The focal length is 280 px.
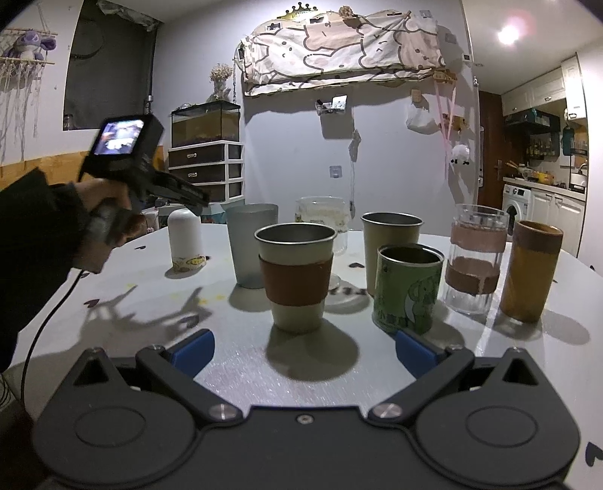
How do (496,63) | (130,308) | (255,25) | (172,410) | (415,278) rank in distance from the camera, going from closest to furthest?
(172,410)
(415,278)
(130,308)
(255,25)
(496,63)

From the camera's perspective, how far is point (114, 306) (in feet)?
1.11

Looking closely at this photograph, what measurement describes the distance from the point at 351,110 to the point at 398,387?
4.033ft

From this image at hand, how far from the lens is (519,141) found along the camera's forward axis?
7.973 feet

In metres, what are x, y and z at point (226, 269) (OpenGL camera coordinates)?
(-0.141, -0.014, -0.474)

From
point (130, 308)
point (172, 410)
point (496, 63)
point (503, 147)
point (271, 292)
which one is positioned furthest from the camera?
point (503, 147)

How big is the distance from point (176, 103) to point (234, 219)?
1433mm

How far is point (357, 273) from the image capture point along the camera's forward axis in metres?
0.45

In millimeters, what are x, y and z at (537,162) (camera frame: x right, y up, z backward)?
(2666, 1151, -2268)

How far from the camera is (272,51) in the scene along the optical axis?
1.08m

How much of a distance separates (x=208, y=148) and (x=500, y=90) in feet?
10.50

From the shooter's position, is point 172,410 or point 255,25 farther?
point 255,25

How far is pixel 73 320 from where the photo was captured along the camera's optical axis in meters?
0.29

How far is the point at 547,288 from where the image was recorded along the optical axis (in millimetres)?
258

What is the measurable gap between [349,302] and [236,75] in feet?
4.50

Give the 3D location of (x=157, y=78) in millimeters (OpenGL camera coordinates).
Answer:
(-927, 1131, -1274)

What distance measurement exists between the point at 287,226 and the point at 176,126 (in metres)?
1.25

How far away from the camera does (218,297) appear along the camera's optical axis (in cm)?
37.4

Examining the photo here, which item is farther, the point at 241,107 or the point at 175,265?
the point at 241,107

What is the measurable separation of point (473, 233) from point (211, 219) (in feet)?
3.53

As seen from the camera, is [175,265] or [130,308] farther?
[175,265]

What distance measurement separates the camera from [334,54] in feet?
3.37

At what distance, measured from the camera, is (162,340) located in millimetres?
273
